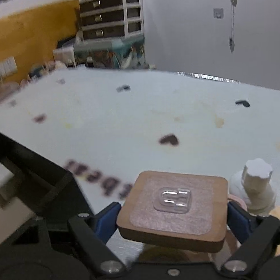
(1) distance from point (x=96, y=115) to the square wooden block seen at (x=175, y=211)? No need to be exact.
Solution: 30 centimetres
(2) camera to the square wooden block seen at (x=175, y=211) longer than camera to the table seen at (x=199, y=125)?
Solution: No
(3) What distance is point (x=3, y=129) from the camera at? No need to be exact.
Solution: 42 centimetres
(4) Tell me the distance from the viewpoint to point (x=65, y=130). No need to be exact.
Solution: 36 centimetres
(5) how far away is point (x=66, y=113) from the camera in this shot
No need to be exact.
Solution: 42 centimetres
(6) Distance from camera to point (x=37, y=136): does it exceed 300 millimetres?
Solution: Yes
